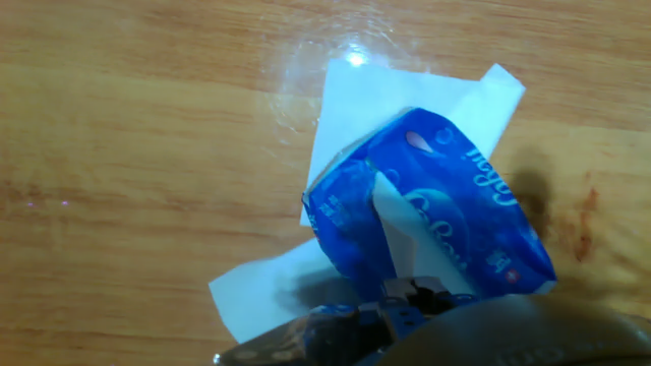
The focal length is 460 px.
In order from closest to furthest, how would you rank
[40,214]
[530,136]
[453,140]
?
[453,140] → [530,136] → [40,214]

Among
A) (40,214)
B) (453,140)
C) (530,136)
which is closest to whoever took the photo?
(453,140)

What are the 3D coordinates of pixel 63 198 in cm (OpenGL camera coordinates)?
(-19.1, -0.9, -32.9)

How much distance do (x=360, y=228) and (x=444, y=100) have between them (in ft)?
0.345

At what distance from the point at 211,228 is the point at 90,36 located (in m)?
0.155

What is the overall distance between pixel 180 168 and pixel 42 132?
0.330 feet

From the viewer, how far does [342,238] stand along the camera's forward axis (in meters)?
0.281

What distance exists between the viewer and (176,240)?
0.328 m

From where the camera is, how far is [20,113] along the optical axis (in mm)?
324

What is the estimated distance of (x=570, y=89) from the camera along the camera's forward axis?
1.000 ft

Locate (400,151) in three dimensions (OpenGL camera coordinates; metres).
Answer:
(0.040, 0.020, -0.273)

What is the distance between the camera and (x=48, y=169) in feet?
1.072

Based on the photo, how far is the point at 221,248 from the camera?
1.074 feet

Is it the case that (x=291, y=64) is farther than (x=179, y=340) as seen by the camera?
No

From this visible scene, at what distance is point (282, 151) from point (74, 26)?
6.50 inches

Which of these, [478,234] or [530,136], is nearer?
[478,234]

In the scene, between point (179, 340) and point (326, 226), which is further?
point (179, 340)

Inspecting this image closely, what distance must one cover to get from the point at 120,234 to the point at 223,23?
0.164m

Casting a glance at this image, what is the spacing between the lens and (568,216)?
31.4 centimetres

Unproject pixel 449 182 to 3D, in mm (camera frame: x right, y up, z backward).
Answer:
(71, 2, -281)

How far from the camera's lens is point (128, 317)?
0.336 m

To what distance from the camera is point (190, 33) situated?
31.3 centimetres

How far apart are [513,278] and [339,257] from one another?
10.7cm
